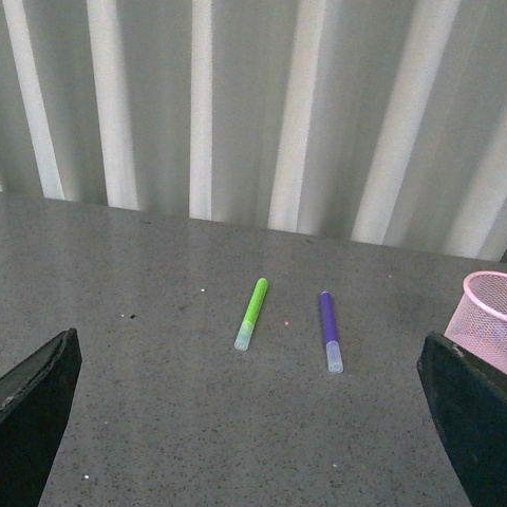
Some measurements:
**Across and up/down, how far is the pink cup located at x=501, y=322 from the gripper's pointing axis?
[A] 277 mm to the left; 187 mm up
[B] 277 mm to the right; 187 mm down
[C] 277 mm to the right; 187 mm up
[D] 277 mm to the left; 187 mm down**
[B]

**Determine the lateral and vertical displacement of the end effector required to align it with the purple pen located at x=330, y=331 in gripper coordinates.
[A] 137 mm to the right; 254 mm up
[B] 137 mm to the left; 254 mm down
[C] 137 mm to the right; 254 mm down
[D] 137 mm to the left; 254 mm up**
[C]

